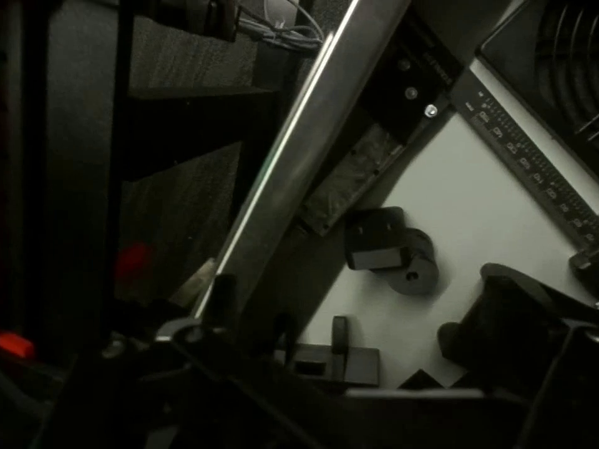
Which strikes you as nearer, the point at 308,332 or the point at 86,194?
the point at 86,194

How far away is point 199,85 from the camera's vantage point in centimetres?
107.3

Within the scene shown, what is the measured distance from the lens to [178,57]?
106.5cm

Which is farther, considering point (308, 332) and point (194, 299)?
point (194, 299)

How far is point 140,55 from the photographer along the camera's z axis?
3.548ft

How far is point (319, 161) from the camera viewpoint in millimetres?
178

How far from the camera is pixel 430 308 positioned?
26.3 centimetres

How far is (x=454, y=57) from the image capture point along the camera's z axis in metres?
0.220

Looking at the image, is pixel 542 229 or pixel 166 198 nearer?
pixel 542 229

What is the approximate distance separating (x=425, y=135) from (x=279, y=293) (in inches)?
4.78

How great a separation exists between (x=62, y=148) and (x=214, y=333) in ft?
0.620

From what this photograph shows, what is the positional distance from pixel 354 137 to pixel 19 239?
0.658 feet

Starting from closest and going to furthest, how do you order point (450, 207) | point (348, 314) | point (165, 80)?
point (450, 207)
point (348, 314)
point (165, 80)

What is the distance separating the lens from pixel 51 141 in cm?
25.0

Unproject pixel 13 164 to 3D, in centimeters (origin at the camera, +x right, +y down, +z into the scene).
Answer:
(-15.8, -3.3, 24.5)

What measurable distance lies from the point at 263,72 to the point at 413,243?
827 mm

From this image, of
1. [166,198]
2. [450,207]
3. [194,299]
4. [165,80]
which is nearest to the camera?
[450,207]

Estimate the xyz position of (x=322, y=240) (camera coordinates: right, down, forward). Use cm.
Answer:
(1.3, 0.9, 26.0)

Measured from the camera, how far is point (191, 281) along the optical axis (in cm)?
42.9

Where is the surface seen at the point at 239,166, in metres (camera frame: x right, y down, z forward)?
(-0.136, -0.131, 1.025)

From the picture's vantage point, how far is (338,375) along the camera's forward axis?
249mm

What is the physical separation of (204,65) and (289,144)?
967mm

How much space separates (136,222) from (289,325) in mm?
1035
